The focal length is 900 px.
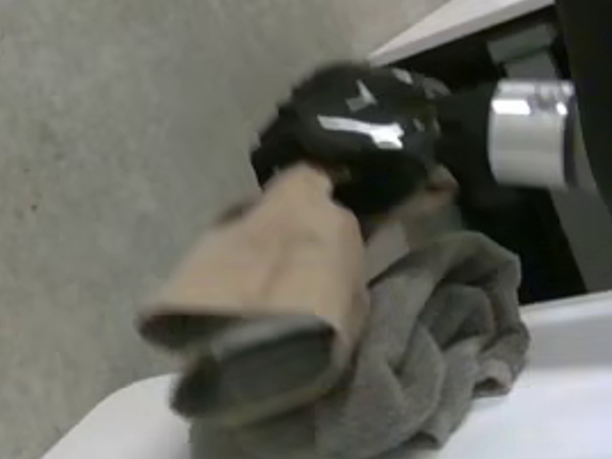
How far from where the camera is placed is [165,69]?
1.16 m

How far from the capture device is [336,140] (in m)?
0.58

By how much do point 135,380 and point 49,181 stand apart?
23.6 centimetres

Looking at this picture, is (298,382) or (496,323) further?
(496,323)

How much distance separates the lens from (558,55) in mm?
1604

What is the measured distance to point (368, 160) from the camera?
1.909 feet

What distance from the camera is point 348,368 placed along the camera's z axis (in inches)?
22.40

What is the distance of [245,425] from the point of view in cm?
62.3

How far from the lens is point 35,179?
0.91 meters

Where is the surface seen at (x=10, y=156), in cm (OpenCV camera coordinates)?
(-30.1, -7.3, 88.4)

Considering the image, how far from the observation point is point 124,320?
98.6 centimetres

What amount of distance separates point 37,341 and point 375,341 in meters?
0.43

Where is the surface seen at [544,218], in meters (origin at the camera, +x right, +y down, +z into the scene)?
(0.478, -0.028, 1.921)

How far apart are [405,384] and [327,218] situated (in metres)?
0.11

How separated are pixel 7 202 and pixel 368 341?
0.46m

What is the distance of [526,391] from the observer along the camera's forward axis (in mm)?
621

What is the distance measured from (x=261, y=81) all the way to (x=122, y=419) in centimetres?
68.5

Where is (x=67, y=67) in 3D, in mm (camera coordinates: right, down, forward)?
(-272, -185, 989)

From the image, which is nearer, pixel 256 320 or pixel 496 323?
pixel 256 320

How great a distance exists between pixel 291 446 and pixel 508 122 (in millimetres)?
250
